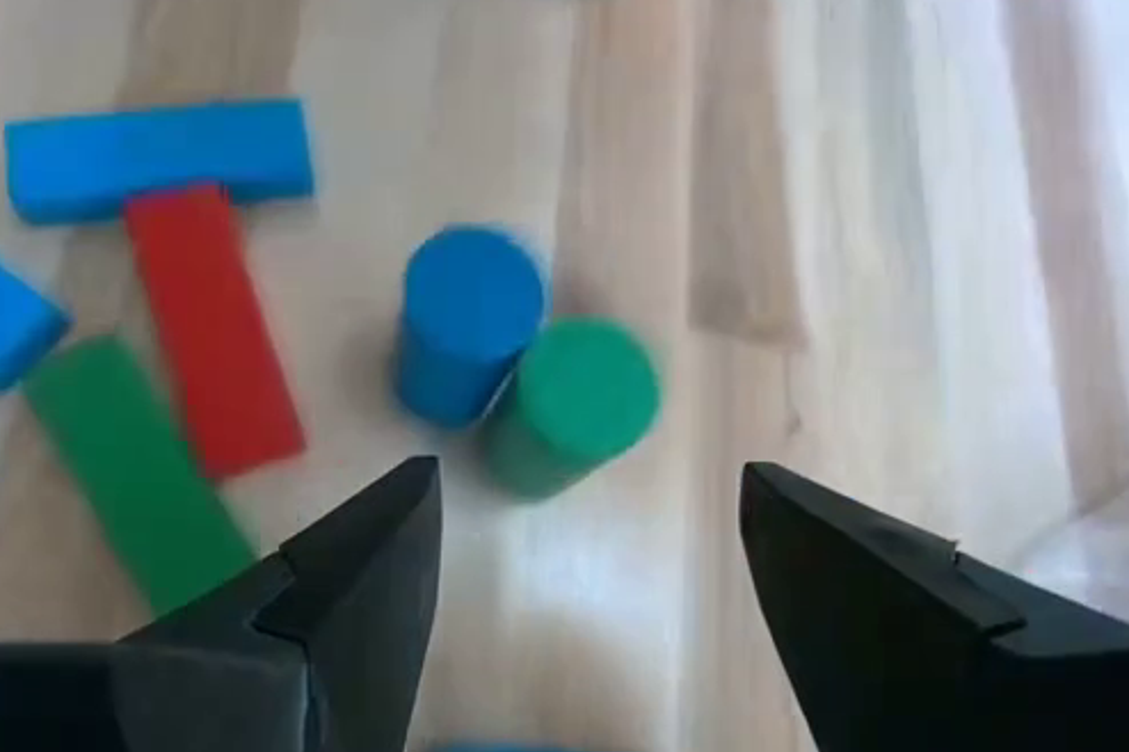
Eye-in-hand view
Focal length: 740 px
Prompt: Would a gripper moving from the green cylinder near (574,408) to the green bar near (135,478) need to go rightward in the frame?
Response: No.

Prompt: If the red bar near (213,325) were nudged slightly leftward in the image, would it get farther sideways from the upright blue cylinder near (467,325)?
Response: Yes.

Prompt: Suppose the image is mirrored top-to-bottom; is the upright blue cylinder near (467,325) then positioned higher in it than the long blue bar near (156,156)?
Response: Yes.

Prompt: Measuring each object's horizontal distance from the right edge of the image, which is farther, the green bar near (135,478) or the green cylinder near (574,408)?
Response: The green bar.

Prompt: If you cropped rows off the top of the photo one at a time, which of the upright blue cylinder near (467,325) or the long blue bar near (156,156) would disappear first?
Response: The long blue bar.

